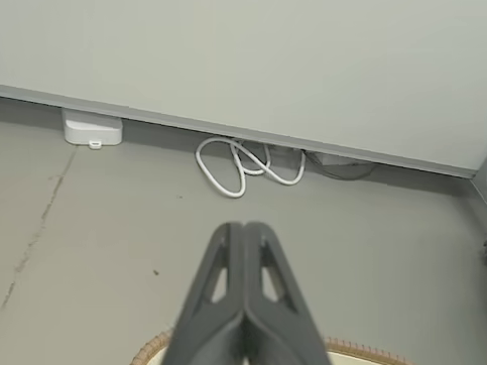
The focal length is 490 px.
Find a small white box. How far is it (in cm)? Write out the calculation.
Pixel: (94, 130)
Endpoints: (64, 126), (121, 135)
Size in the image = √((121 - 64)² + (135 - 126)²) = 58 px
True size ≈ 9.1 cm
Distance from the camera = focal length · true size / size in the image = 490 · 9.1 / 58 = 76.9 cm
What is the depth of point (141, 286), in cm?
62.8
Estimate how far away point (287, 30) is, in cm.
71.5
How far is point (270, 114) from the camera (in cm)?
80.8
